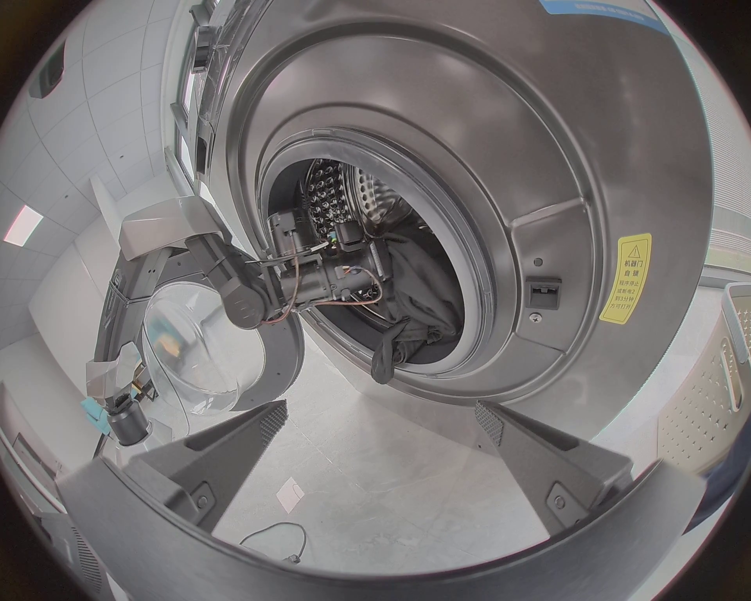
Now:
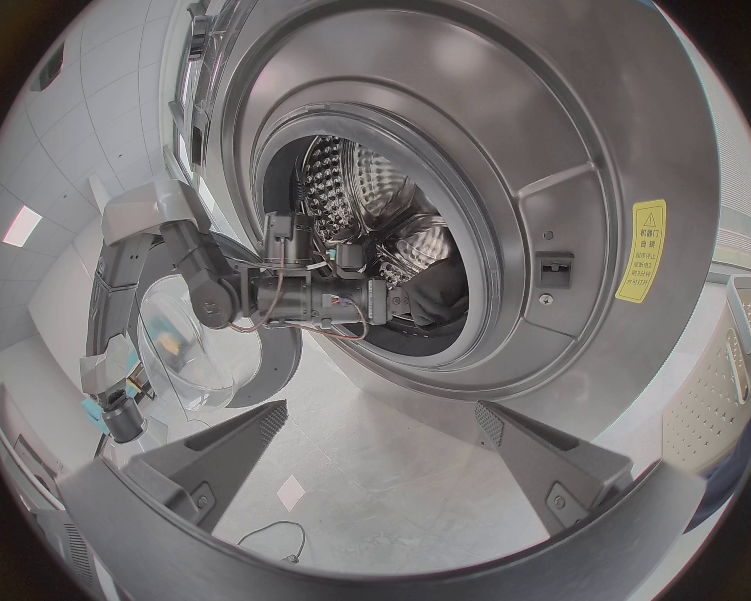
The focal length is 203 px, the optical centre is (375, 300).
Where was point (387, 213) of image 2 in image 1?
[387, 221]
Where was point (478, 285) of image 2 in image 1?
[473, 302]
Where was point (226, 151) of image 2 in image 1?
[231, 164]
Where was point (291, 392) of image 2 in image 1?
[293, 395]
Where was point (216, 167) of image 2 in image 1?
[221, 178]
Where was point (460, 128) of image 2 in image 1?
[459, 162]
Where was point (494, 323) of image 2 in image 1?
[488, 337]
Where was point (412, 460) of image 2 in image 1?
[411, 462]
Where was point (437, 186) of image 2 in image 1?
[436, 214]
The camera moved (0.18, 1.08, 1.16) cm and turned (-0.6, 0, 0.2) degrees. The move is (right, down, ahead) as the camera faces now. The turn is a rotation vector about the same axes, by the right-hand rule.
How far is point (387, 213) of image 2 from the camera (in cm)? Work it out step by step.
Match in image 1: (387, 221)
Lens distortion: small
With the camera's turn undone = (387, 221) rotated by (0.6, 0, -0.2) degrees = (387, 219)
Disparity in y = 219 - 213 = 6 px, too small to triangulate
Depth by eye: about 48.6 cm
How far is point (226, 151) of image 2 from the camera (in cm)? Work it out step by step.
Match in image 1: (231, 164)
Lens distortion: too large to triangulate
Depth by eye: about 18.7 cm
